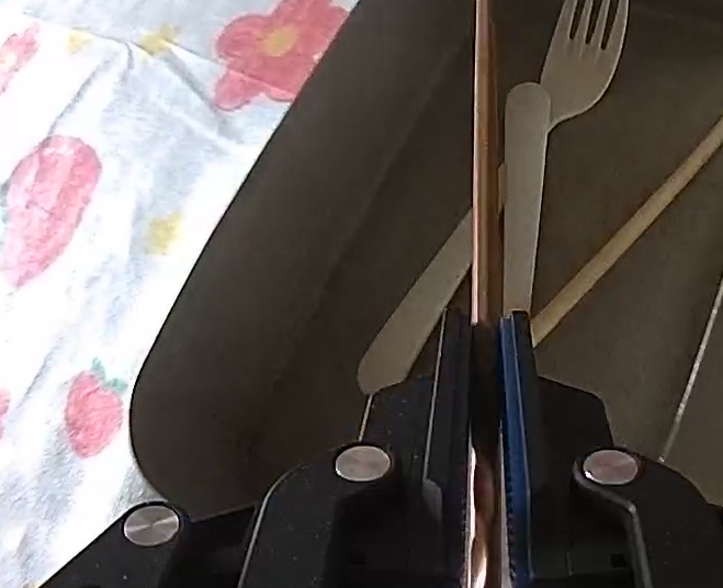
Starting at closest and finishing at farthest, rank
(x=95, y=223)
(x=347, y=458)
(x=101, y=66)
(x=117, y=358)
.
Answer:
(x=347, y=458) → (x=117, y=358) → (x=95, y=223) → (x=101, y=66)

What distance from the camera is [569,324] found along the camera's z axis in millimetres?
182

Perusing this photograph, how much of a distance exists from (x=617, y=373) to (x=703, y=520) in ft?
0.36

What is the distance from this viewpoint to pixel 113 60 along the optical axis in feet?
1.04

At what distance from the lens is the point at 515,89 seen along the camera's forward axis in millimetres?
204

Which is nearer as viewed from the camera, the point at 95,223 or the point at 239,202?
the point at 239,202

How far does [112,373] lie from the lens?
24.3 cm

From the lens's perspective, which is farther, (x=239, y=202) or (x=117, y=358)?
(x=117, y=358)

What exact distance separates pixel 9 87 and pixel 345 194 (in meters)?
0.27

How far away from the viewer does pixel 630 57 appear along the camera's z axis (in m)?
0.20

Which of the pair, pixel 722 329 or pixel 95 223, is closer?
pixel 722 329

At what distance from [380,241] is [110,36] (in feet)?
0.71

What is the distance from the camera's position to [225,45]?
0.933 ft

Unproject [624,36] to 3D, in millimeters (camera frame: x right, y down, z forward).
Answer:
(82, -80, 190)

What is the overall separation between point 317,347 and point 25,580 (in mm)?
158

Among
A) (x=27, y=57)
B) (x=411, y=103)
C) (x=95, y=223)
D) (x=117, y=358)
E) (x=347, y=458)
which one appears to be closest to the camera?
(x=347, y=458)

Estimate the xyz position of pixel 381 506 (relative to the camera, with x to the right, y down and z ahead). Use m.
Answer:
(0.002, 0.027, 0.083)

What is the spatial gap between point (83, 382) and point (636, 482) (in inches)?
8.72

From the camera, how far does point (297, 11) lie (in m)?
0.28

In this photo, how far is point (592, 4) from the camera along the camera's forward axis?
0.631 ft

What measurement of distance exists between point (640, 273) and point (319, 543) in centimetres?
13.8

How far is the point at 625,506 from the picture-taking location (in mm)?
74

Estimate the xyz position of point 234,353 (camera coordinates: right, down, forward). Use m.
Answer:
(-0.036, 0.018, 0.190)
